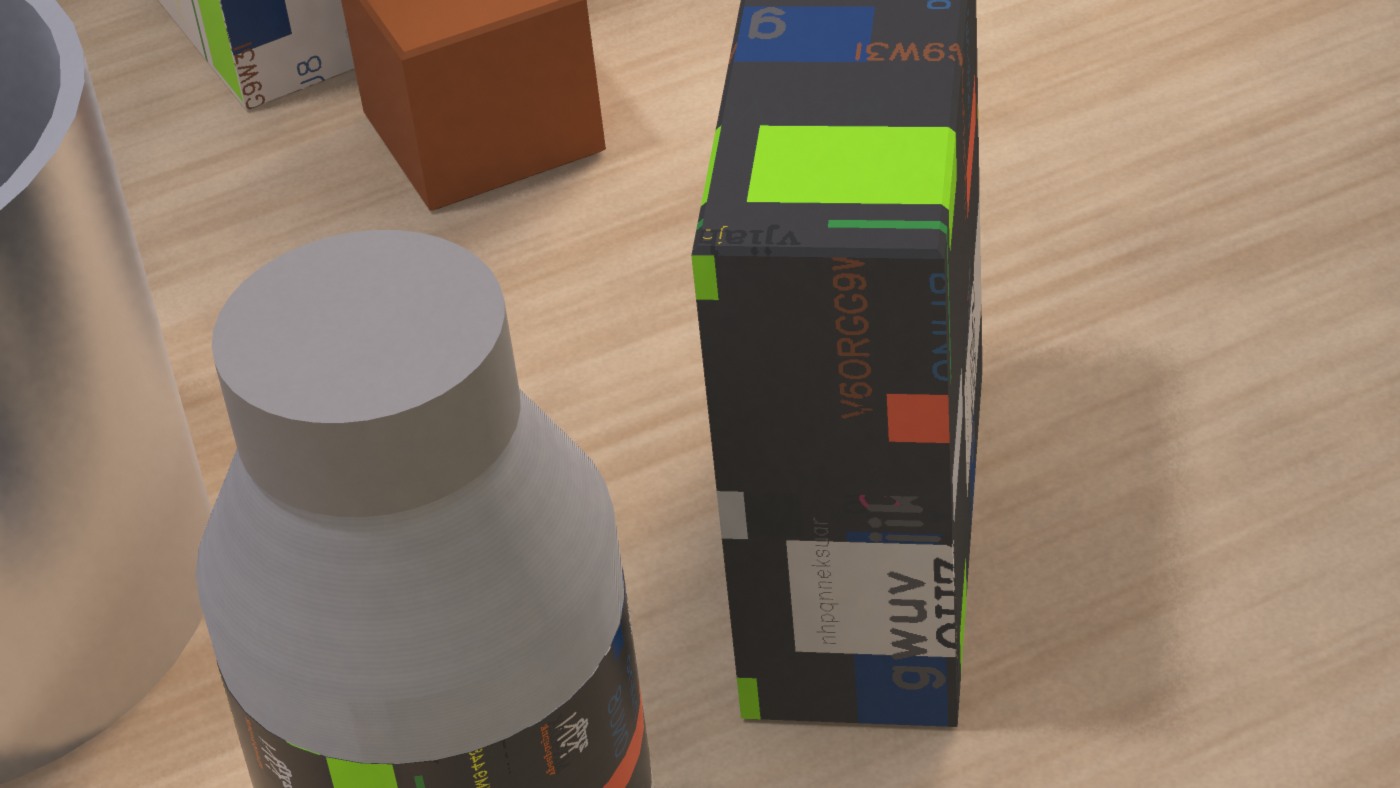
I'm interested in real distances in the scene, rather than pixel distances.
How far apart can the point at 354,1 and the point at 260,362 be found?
0.190 meters

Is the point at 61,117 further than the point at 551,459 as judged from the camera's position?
Yes

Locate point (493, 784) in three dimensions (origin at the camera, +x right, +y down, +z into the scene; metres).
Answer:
(-0.022, 0.042, 0.297)

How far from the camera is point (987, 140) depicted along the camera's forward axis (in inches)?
18.28

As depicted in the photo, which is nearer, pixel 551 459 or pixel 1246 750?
pixel 551 459

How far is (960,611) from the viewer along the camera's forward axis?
1.213ft

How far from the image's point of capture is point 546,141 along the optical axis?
1.519 feet

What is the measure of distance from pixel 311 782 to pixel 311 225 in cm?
17.9

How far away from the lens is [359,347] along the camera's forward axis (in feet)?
0.915

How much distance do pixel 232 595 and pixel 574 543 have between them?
0.036m

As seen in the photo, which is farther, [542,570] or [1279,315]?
[1279,315]

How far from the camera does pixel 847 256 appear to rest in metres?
0.316

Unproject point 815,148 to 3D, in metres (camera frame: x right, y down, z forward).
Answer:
(0.014, -0.029, 0.331)

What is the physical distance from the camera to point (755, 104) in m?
0.338

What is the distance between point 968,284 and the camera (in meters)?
0.372

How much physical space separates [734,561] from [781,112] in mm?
58

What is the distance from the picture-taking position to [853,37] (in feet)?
1.139

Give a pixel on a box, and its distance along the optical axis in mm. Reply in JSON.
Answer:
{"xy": [845, 353], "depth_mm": 326}
